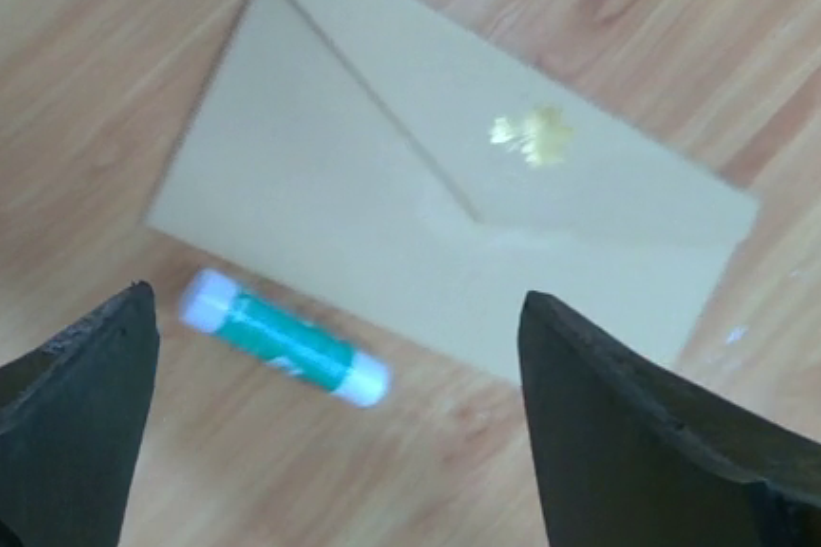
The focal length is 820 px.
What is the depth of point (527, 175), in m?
0.309
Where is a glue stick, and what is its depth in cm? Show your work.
Position in the image: (227, 312)
Opposite edges: (186, 290), (387, 390)
Size in pixels = √((387 − 186)² + (390 − 290)²) = 225 px
Physical size ≈ 7.9 cm
Depth = focal length × physical size ÷ size in pixels = 820 × 7.9 ÷ 225 = 28.8 cm
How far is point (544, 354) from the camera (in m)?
0.126
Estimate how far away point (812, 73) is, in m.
0.339
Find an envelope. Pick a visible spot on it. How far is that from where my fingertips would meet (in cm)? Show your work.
Where the fingertips would meet: pixel (337, 307), depth ≈ 14.9 cm
Envelope: pixel (400, 173), depth ≈ 29.6 cm
Forward = object depth − fingertip depth = 29.6 − 14.9 = 14.7 cm
Right of the fingertips ≈ 2.1 cm
Down from the fingertips ≈ -3.1 cm
Total distance = √(forward² + right² + down²) = √(14.7² + 2.1² + (-3.1)²) = 15.2 cm
